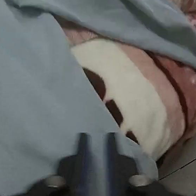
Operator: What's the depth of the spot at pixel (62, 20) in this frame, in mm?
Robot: 233 mm.
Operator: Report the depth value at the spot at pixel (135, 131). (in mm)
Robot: 193 mm.
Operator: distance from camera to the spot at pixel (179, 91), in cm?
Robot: 23.7 cm.
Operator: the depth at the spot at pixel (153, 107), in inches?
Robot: 8.3 in.
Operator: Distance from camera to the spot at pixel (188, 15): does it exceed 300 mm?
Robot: Yep.
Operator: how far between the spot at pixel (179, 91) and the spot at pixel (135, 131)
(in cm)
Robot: 8.3 cm.
